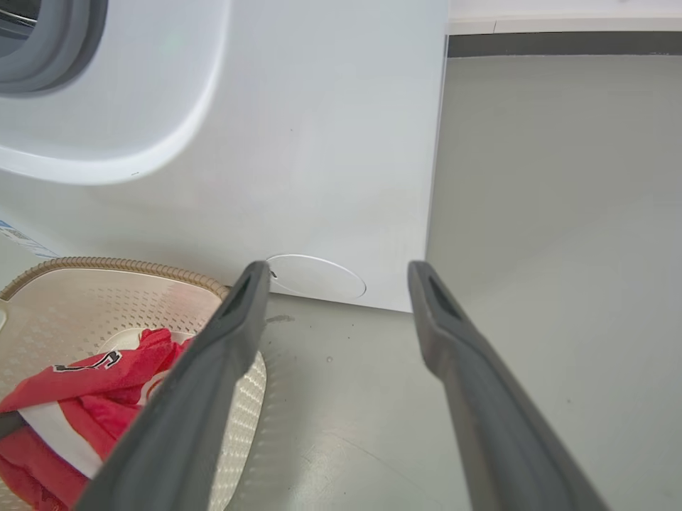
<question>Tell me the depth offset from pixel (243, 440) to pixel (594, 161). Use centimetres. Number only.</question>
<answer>17.3</answer>
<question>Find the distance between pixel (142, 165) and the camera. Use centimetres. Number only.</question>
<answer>27.7</answer>
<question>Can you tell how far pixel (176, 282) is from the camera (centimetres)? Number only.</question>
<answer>35.0</answer>
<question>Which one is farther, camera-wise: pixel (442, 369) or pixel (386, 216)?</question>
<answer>pixel (386, 216)</answer>
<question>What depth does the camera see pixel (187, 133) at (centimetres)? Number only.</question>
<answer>23.3</answer>
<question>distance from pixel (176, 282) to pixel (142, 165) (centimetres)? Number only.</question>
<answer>12.5</answer>
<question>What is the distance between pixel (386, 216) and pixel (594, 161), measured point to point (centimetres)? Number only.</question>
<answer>45.2</answer>
